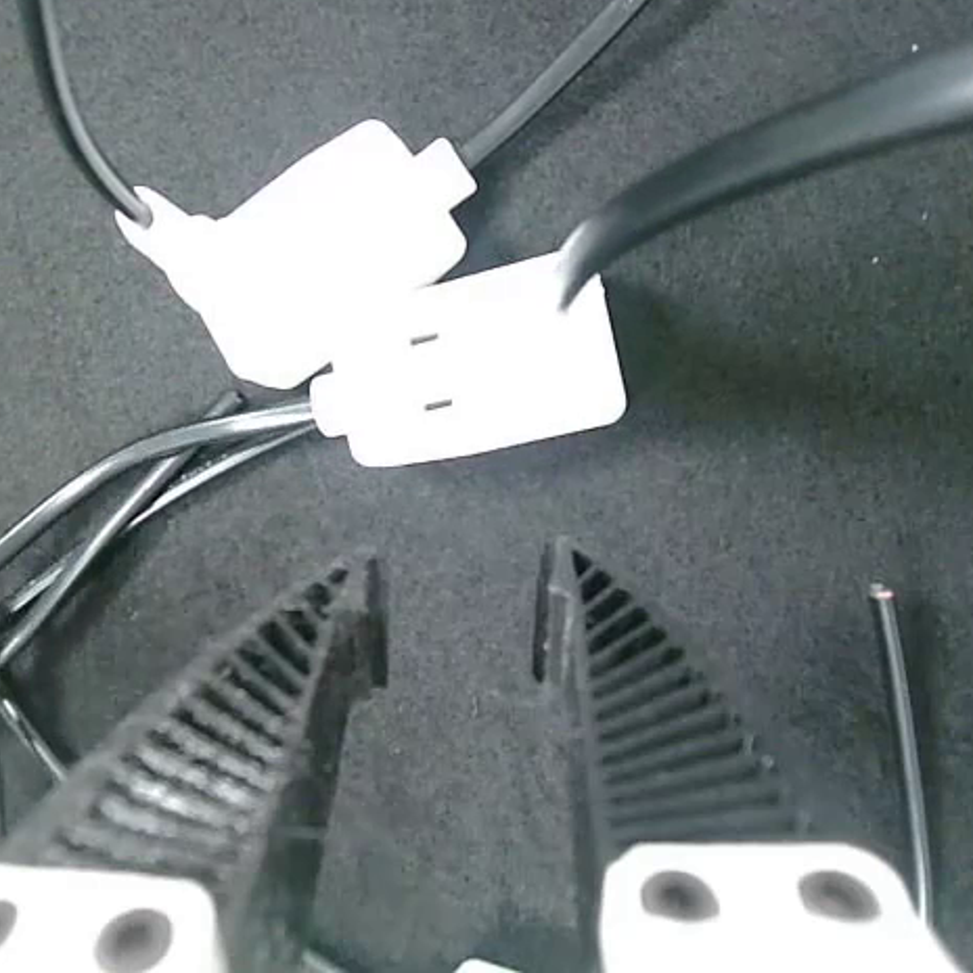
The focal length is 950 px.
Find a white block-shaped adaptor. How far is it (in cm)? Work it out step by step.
Position in the image: (471, 365)
Opposite edges: (443, 283), (481, 450)
Apparent size = sqrt((481 - 443)^2 + (450 - 283)^2) = 171 px
Actual size ≈ 3.0 cm
Distance = focal length * actual size / apparent size = 950 * 3.0 / 171 = 16.7 cm
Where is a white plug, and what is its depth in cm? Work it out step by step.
Position in the image: (350, 229)
Opposite edges: (192, 307), (405, 145)
Apparent size = sqrt((405 - 192)^2 + (307 - 145)^2) = 268 px
Actual size ≈ 4.9 cm
Distance = focal length * actual size / apparent size = 950 * 4.9 / 268 = 17.4 cm
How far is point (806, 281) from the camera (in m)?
0.164
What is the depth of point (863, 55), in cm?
16.2
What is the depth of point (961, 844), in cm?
15.4
